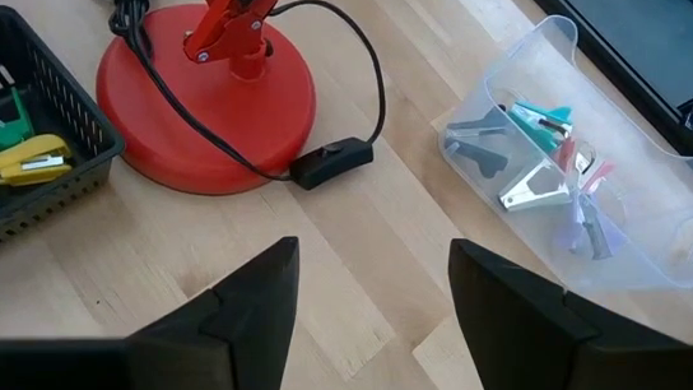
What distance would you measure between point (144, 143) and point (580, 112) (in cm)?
36.6

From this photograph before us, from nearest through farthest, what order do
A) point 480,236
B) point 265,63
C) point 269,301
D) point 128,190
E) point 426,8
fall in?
point 269,301, point 128,190, point 265,63, point 480,236, point 426,8

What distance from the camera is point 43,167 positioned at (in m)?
0.238

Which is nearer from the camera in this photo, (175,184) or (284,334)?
(284,334)

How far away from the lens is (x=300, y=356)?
257mm

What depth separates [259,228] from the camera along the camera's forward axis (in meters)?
0.279

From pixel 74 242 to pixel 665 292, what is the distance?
46.2 cm

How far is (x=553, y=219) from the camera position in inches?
12.47

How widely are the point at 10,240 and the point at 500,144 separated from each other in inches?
12.43

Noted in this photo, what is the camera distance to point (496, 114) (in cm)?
27.8

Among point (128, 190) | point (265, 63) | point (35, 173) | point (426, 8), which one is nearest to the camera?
point (35, 173)

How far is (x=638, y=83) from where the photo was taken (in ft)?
1.438

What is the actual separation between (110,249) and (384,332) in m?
0.181

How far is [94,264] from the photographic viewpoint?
0.792 feet

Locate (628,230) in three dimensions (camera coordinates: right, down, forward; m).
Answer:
(0.256, 0.032, 0.378)

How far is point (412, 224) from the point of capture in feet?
1.035

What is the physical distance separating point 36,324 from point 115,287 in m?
0.041

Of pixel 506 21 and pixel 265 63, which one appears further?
pixel 506 21

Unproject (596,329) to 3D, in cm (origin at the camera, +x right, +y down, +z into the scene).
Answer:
(3.7, 2.0, 6.3)

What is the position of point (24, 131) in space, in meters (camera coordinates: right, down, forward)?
(-0.192, -0.038, 0.241)

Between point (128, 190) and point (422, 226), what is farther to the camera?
point (422, 226)

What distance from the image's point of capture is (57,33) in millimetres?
287

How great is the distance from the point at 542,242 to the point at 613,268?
54mm
